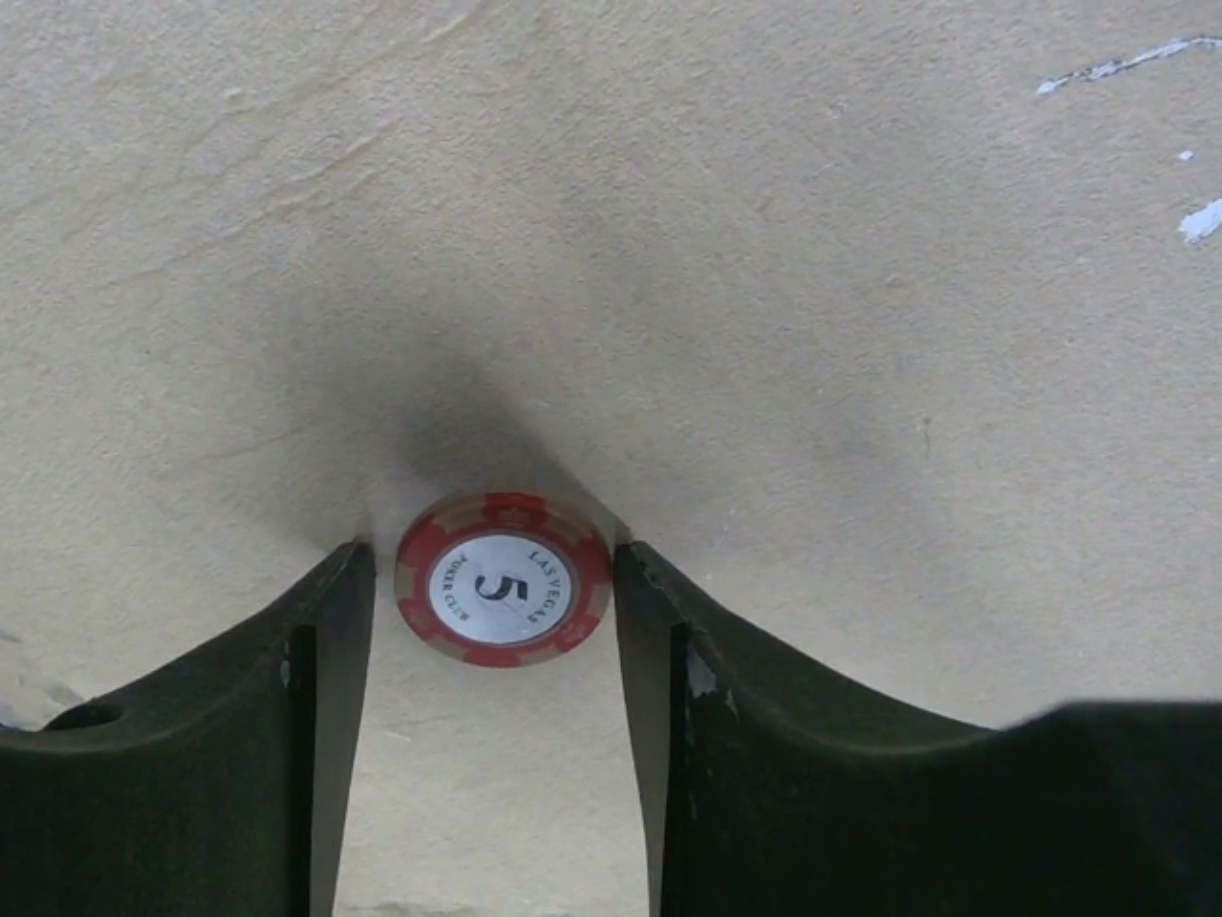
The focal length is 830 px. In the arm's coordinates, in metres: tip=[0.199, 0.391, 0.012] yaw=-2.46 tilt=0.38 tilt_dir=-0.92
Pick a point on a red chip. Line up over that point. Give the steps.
Red chip: pixel (501, 554)
Going straight down, the gripper lands at: (493, 556)
Offset right in the picture ≈ 0.001 m
Offset up in the picture ≈ 0.003 m
Picture right, in the arm's axes = (cos(yaw), sin(yaw)) = (cos(-2.46), sin(-2.46)) = (-0.777, -0.630)
Picture up, in the arm's axes = (-sin(yaw), cos(yaw)) = (0.630, -0.777)
Move = offset right × picture right + offset up × picture up = 0.001 × (-0.777, -0.630) + 0.003 × (0.630, -0.777) = (0.001, -0.003) m
Goal = tip + move = (0.199, 0.391) + (0.001, -0.003) = (0.200, 0.388) m
Length of the move = √(0.001² + (-0.003)²) = 0.003 m
Already lined up (within 0.02 m)? 0.003 < 0.02, so yes
